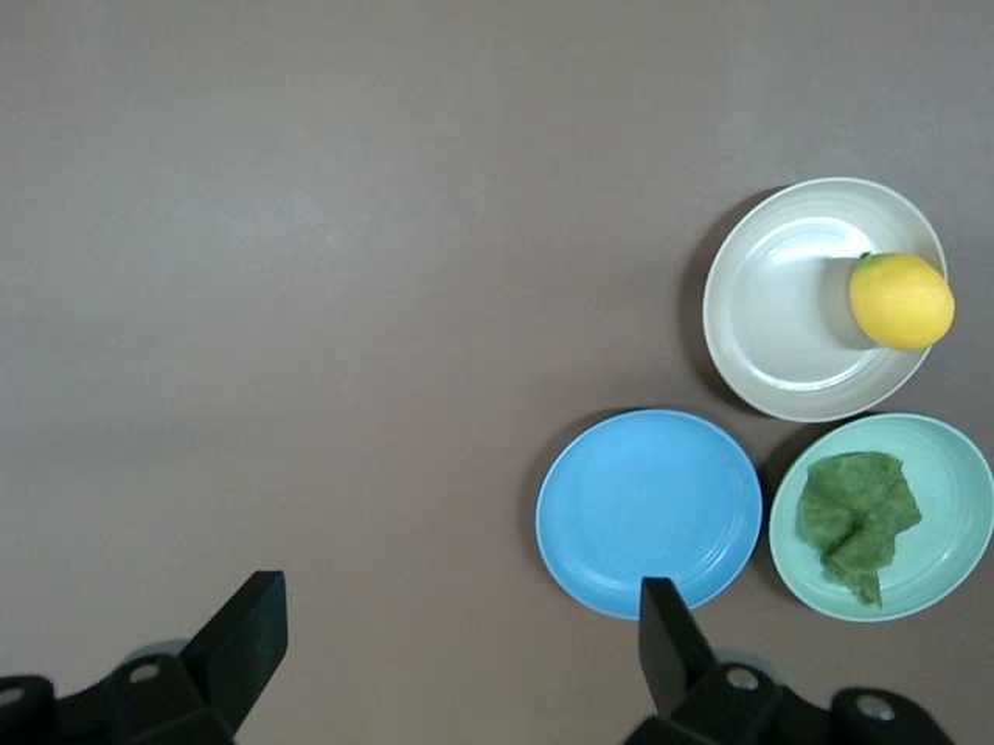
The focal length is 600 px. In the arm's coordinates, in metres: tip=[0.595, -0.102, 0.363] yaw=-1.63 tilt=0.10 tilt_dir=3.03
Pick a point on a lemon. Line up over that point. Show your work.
Lemon: at (903, 301)
Going straight down, the gripper lands at: (492, 373)
Gap right in the picture ≈ 0.310 m
Gap up in the picture ≈ 0.061 m
Picture right, in the arm's axes = (cos(yaw), sin(yaw)) = (cos(-1.63), sin(-1.63)) = (-0.059, -0.998)
Picture up, in the arm's axes = (-sin(yaw), cos(yaw)) = (0.998, -0.059)
Move = gap right × picture right + gap up × picture up = 0.310 × (-0.059, -0.998) + 0.061 × (0.998, -0.059) = (0.043, -0.313) m
New position = tip + move = (0.595, -0.102) + (0.043, -0.313) = (0.638, -0.415) m
Length of the move = √(0.043² + (-0.313)²) = 0.316 m
Lined up before moving (within 0.02 m)? 0.316 ≥ 0.02, so no
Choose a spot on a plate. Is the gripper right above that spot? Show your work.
Plate: at (649, 495)
Going straight down, the gripper lands at: (492, 373)
Gap right in the picture ≈ 0.139 m
Gap up in the picture ≈ -0.112 m
Picture right, in the arm's axes = (cos(yaw), sin(yaw)) = (cos(-1.63), sin(-1.63)) = (-0.059, -0.998)
Picture up, in the arm's axes = (-sin(yaw), cos(yaw)) = (0.998, -0.059)
Move = gap right × picture right + gap up × picture up = 0.139 × (-0.059, -0.998) + (-0.112) × (0.998, -0.059) = (-0.120, -0.132) m
New position = tip + move = (0.595, -0.102) + (-0.120, -0.132) = (0.475, -0.234) m
Length of the move = √((-0.120)² + (-0.132)²) = 0.178 m
Lined up (within 0.02 m)? 0.178 ≥ 0.02, so no
